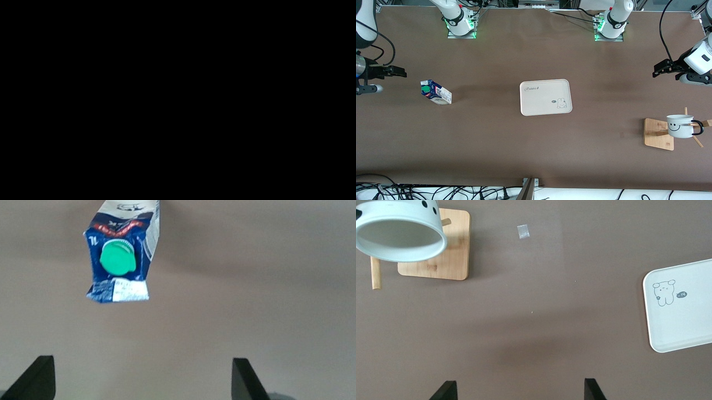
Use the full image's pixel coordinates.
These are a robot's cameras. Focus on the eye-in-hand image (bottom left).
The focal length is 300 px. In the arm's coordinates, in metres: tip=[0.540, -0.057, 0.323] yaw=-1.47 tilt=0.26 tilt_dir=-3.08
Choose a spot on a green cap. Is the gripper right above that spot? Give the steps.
Green cap: at (117, 257)
Going straight down, the gripper lands at: (157, 237)
Offset right in the image ≈ -0.034 m
Offset up in the image ≈ 0.012 m, after correcting for the viewing angle (in raw pixels, the point is below the landing spot)
Image right, in the arm's axes = (cos(yaw), sin(yaw)) = (cos(-1.47), sin(-1.47)) = (0.101, -0.995)
Image up, in the arm's axes = (-sin(yaw), cos(yaw)) = (0.995, 0.101)
Move = offset right × image right + offset up × image up = -0.034 × (0.101, -0.995) + 0.012 × (0.995, 0.101) = (0.009, 0.035) m
New position = tip + move = (0.540, -0.057) + (0.009, 0.035) = (0.549, -0.022) m
Distance to move = √(0.009² + 0.035²) = 0.036 m
Lined up (within 0.02 m)? 0.036 ≥ 0.02, so no
